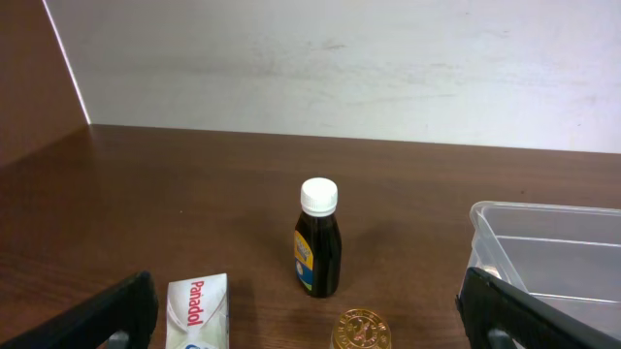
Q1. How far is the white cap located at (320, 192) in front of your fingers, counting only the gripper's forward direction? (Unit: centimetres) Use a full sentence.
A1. The approach-axis offset between the TCP and the white cap located at (320, 192) is 15.1 cm.

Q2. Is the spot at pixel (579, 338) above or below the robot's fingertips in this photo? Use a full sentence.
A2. The spot at pixel (579, 338) appears below the robot's fingertips in the photo.

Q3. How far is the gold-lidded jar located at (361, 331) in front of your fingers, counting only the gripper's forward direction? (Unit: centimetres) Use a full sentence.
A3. The approach-axis offset between the TCP and the gold-lidded jar located at (361, 331) is 7.3 cm.

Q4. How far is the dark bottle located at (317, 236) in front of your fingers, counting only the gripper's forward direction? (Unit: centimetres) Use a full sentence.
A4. The approach-axis offset between the TCP and the dark bottle located at (317, 236) is 14.2 cm.

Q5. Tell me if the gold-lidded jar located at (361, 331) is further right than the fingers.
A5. Yes

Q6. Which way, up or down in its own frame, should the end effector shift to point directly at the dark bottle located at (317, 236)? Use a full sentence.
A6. For pointing at the dark bottle located at (317, 236), the required vertical shift in the tool frame is down.

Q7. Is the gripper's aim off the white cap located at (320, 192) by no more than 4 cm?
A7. No

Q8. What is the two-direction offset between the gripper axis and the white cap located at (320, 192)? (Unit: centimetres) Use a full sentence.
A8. The sideways and vertical offset from the gripper's axis to the white cap located at (320, 192) is 0.8 cm right and 5.2 cm down.

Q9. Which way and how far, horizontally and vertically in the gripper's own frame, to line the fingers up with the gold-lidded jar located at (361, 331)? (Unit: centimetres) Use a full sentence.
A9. To center the gold-lidded jar located at (361, 331) on the tool axis, the gripper moves 3.5 cm right and 11.5 cm down.

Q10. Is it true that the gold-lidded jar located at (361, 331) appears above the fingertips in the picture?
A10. No.

